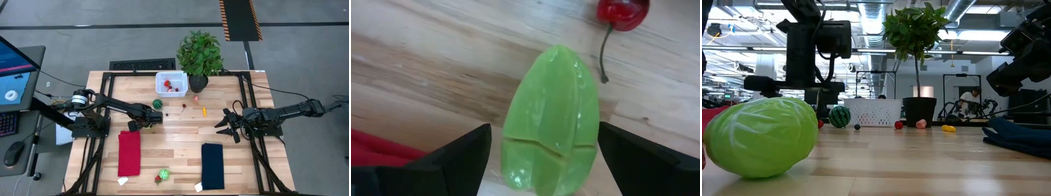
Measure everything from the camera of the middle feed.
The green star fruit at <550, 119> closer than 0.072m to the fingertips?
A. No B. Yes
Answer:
B.
